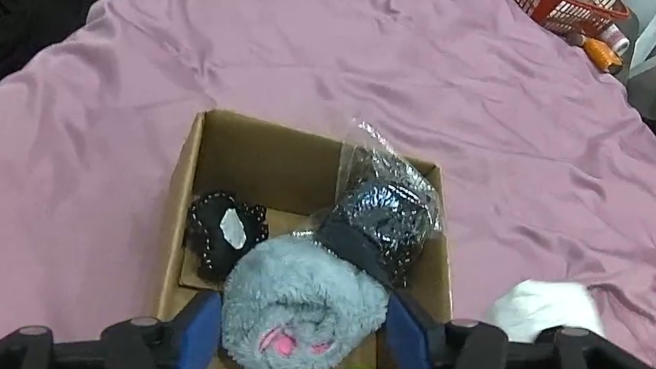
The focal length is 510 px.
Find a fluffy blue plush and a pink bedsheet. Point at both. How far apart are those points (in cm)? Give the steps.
Fluffy blue plush: pixel (297, 307), depth ≈ 27.6 cm
Pink bedsheet: pixel (24, 214), depth ≈ 30.2 cm
Difference across the image ≈ 18.9 cm
Depth difference = 30.2 − 27.6 = 2.6 cm
Straight-line distance = √(difference across the image² + depth difference²) = √(18.9² + 2.6²) = 19.1 cm
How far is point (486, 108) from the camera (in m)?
0.49
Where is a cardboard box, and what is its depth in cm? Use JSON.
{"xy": [282, 168], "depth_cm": 32.3}
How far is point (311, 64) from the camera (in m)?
0.45
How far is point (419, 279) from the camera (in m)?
0.29
